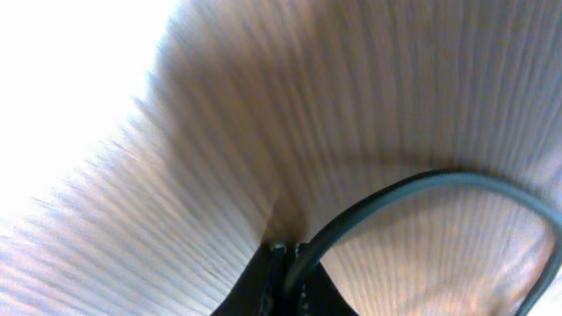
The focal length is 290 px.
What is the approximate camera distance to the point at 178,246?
0.089m

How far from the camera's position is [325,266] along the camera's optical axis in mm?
110

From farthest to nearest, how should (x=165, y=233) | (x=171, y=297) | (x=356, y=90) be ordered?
1. (x=171, y=297)
2. (x=165, y=233)
3. (x=356, y=90)

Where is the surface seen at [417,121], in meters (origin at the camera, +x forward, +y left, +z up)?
(0.068, -0.032, 0.009)

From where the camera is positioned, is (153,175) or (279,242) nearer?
(153,175)

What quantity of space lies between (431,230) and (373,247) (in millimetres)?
22

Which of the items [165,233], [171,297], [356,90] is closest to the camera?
[356,90]

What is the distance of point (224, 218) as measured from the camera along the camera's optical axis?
8.3 centimetres

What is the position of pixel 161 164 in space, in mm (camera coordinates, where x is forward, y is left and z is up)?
(66, 28, -1)

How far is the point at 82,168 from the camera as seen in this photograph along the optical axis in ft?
0.210

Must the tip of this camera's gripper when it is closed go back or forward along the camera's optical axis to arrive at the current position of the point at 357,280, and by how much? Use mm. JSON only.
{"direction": "forward", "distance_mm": 27}

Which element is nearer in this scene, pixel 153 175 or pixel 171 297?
pixel 153 175

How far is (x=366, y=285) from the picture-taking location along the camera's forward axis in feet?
0.417

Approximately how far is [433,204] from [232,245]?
0.067m

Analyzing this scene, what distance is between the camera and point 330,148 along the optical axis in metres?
0.071

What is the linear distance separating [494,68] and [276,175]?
0.055m

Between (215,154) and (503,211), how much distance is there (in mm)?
105

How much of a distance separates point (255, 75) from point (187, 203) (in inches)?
1.59

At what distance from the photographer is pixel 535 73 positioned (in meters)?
0.063

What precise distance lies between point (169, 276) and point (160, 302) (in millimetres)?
22

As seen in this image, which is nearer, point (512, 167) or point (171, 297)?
point (512, 167)

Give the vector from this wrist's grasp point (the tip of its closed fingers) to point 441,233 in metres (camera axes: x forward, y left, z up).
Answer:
(0.011, -0.060, 0.006)

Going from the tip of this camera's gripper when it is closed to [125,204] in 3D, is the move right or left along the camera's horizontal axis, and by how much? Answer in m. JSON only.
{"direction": "left", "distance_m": 0.040}

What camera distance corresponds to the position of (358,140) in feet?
0.229

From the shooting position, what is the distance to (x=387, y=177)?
0.081 meters

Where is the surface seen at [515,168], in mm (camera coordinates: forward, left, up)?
(85, -70, -3)

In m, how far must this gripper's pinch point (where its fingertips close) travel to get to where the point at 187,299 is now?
0.047
